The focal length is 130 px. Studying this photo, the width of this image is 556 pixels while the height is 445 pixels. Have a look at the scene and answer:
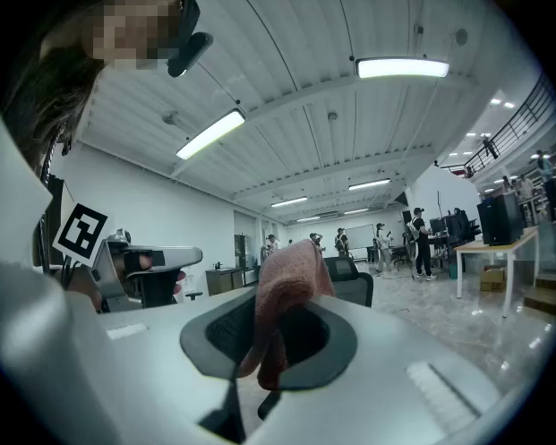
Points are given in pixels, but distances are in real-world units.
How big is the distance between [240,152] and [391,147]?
3.251m

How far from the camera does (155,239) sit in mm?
2084

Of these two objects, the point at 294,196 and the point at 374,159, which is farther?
the point at 294,196

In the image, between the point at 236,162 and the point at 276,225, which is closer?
the point at 236,162

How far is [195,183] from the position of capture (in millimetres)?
2953

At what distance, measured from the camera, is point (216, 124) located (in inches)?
49.91

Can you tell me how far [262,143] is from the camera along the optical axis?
2.202 metres

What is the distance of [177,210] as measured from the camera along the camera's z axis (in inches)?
103.94

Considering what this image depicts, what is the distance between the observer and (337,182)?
390.1cm

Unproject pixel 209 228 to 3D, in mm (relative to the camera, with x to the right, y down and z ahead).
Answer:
(-1830, 171, 3407)

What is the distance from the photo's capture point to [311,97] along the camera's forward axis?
3.947 feet

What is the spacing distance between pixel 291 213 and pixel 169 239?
4378mm

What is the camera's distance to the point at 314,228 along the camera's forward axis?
5.798 m

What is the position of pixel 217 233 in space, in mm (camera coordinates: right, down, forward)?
(-1711, 304, 3603)

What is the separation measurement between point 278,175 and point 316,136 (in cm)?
145.1

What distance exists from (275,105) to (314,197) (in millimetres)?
3892

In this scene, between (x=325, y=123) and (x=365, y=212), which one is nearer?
(x=325, y=123)
